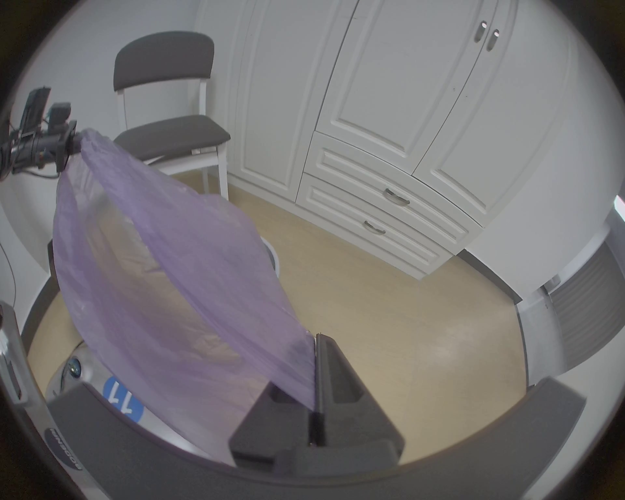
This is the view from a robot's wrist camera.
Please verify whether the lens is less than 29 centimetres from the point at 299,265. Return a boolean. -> False
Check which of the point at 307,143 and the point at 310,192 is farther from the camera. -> point at 310,192
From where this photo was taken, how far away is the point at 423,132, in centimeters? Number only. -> 42.1
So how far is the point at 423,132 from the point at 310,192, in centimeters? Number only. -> 52.0
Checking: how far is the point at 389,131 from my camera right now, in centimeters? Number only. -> 46.8
